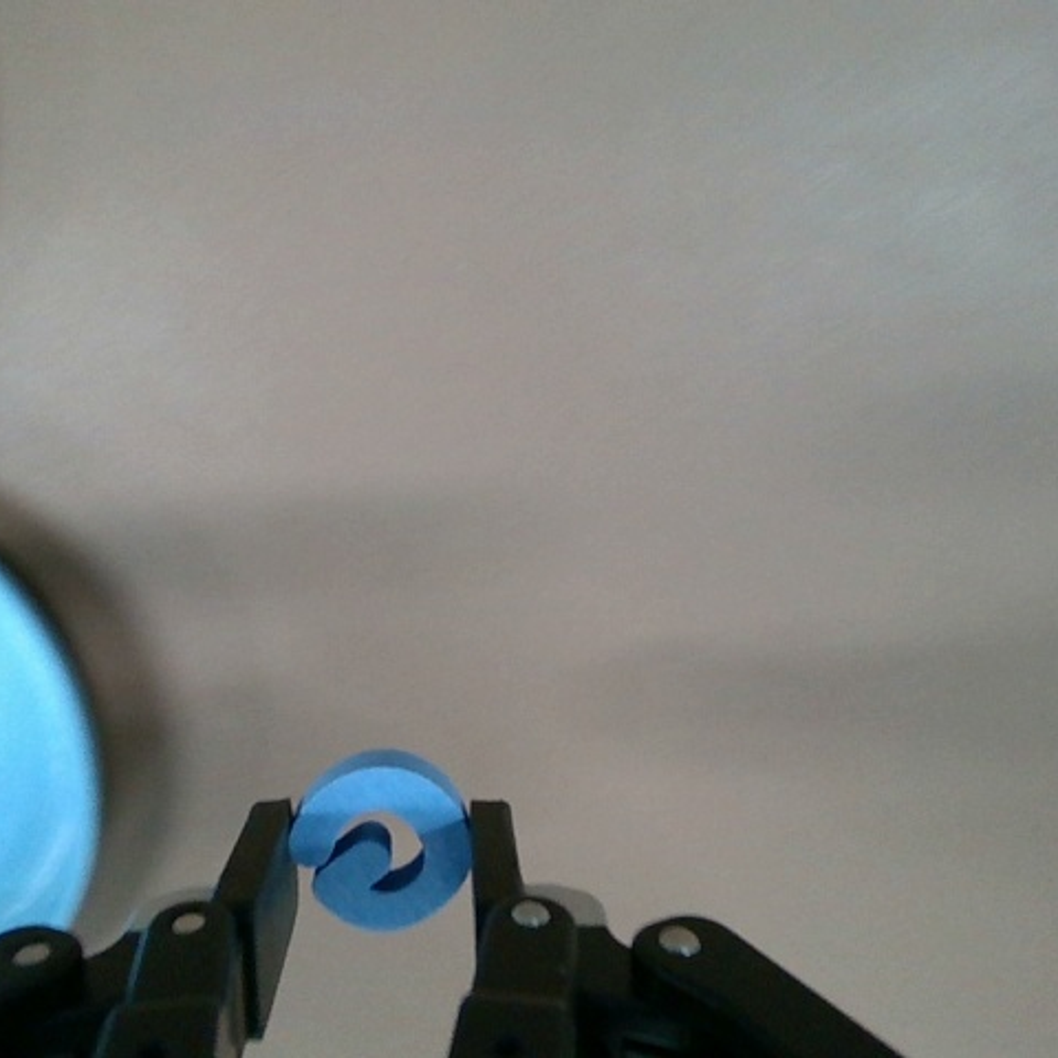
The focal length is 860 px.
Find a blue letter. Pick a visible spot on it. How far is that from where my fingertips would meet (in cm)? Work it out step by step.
Where the fingertips would meet: pixel (380, 843), depth ≈ 16.4 cm
Blue letter: pixel (378, 838), depth ≈ 14.8 cm
Ahead = object depth − fingertip depth = 14.8 − 16.4 = -1.6 cm
Right of the fingertips ≈ 0.1 cm
Down from the fingertips ≈ -0.6 cm
Distance = √(ahead² + right² + down²) = √((-1.6)² + 0.1² + (-0.6)²) = 1.7 cm
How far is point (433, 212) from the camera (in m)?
0.248
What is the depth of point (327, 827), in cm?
14.5
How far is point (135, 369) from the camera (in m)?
0.268
